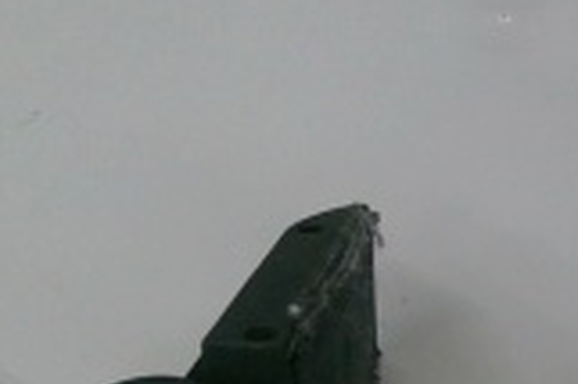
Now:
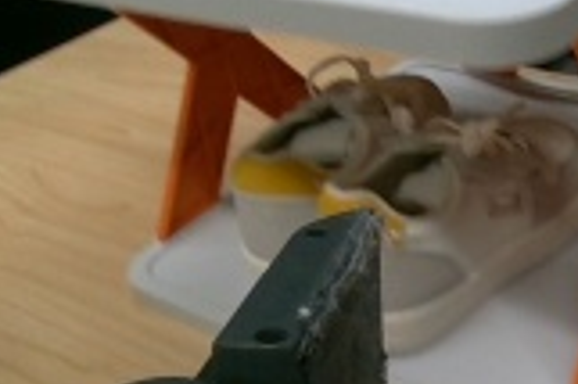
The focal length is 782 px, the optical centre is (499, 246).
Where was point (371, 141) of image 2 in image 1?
out of view
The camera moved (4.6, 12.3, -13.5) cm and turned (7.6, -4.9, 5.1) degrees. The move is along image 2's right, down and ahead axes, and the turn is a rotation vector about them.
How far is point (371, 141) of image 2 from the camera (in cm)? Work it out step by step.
Same point in image 1: out of view, so can't triangulate
Depth by eye ≈ 34.3 cm
